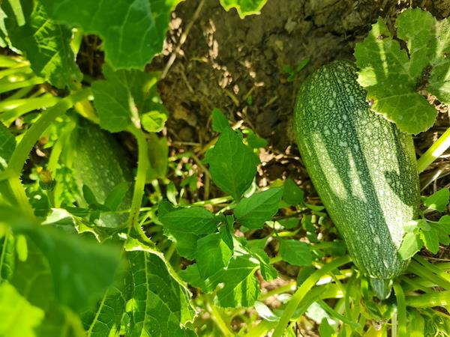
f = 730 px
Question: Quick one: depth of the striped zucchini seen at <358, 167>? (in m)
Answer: 0.823 m.

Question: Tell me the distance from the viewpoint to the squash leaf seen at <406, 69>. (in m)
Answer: 0.794 m.

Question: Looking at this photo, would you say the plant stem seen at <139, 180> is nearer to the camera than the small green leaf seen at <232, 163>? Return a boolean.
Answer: False

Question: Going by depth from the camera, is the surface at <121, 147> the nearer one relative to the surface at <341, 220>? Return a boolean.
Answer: False

